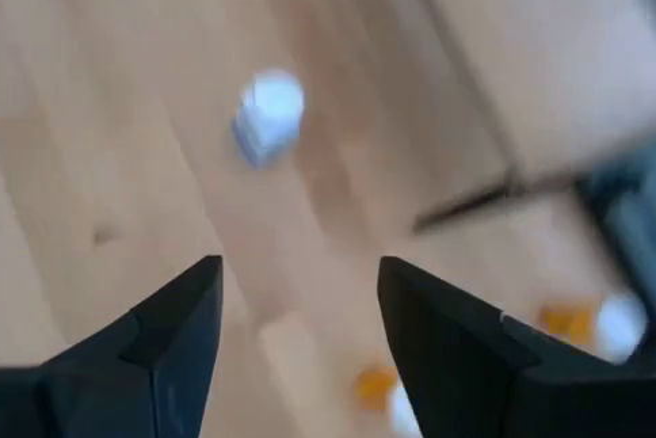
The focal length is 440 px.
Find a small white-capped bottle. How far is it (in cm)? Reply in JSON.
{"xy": [269, 118], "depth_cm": 32.2}
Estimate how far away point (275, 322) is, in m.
0.38
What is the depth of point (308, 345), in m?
0.38
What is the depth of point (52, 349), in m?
0.33
